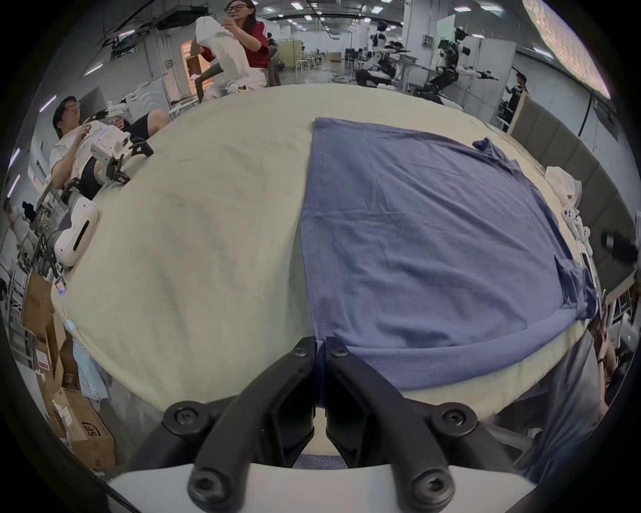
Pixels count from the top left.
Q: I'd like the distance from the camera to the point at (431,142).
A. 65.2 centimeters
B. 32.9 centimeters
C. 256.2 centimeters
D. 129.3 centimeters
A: B.
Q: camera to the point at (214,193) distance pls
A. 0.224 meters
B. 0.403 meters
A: A.
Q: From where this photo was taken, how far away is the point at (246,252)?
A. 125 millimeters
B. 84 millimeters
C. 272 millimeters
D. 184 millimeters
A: D.
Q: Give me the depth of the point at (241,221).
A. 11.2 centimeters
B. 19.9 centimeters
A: B.
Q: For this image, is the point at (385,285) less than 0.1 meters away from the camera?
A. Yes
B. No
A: B.
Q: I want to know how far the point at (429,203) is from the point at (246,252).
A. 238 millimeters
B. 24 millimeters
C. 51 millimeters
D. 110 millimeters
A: A.
